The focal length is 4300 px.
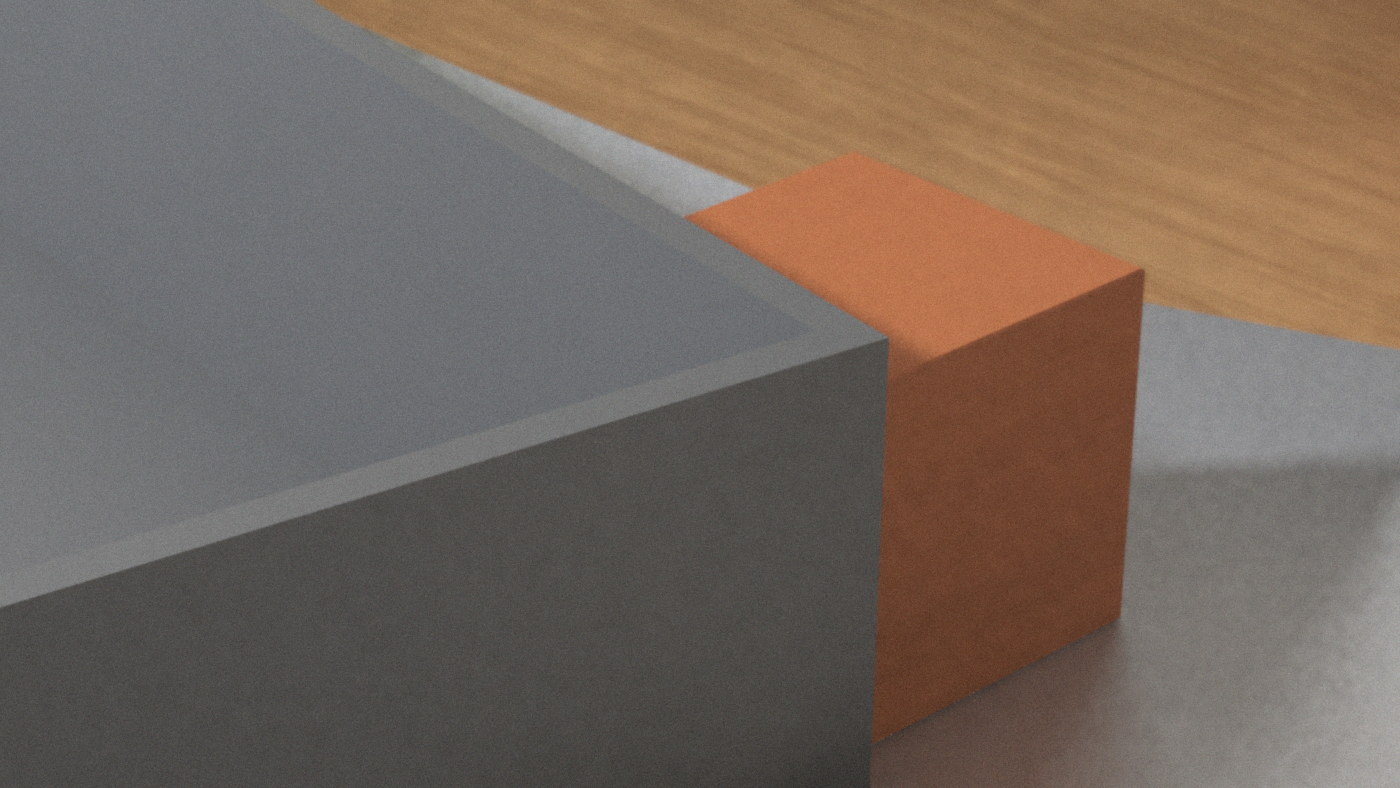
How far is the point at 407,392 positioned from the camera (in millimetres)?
657

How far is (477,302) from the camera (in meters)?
0.632

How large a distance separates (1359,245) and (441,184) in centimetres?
169.0

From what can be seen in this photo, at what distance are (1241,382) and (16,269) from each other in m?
0.211

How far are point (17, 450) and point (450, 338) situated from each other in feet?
0.278

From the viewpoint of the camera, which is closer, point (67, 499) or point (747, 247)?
point (747, 247)

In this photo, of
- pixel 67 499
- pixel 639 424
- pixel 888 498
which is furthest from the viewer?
pixel 67 499

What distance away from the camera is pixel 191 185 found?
27.51 inches

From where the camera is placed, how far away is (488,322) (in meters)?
0.631

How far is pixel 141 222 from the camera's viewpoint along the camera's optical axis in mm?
717

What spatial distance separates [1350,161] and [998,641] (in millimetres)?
1787

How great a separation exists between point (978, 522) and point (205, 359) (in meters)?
0.157

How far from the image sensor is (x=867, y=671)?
1.909 feet

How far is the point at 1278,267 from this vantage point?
2.249 m

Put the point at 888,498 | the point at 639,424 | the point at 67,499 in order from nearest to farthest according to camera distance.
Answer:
1. the point at 639,424
2. the point at 888,498
3. the point at 67,499

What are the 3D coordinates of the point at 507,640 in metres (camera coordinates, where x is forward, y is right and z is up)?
(0.540, -0.024, -0.031)

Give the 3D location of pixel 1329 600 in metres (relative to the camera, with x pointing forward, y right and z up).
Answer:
(0.654, 0.096, -0.031)

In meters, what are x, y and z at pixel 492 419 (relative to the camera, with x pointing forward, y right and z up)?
(0.637, -0.031, -0.004)

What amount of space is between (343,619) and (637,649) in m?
0.048

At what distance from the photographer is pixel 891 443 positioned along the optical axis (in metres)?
0.593

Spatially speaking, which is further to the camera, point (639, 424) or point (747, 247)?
point (747, 247)

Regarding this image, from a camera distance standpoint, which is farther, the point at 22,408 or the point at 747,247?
the point at 22,408

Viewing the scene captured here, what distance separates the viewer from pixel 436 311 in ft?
2.109
